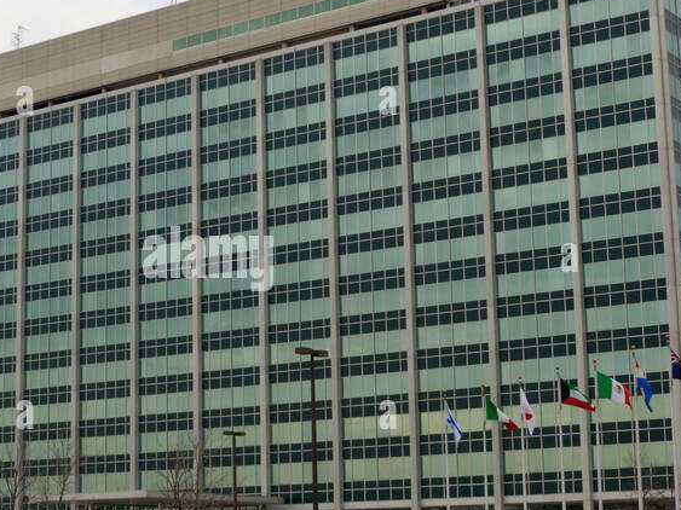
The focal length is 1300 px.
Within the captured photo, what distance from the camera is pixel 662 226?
269ft

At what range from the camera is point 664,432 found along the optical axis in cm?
7973

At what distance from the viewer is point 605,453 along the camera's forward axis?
8153 centimetres

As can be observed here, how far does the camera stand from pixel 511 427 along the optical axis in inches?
2666

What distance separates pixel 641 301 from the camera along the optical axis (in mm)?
81884

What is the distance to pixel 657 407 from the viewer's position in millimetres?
79750
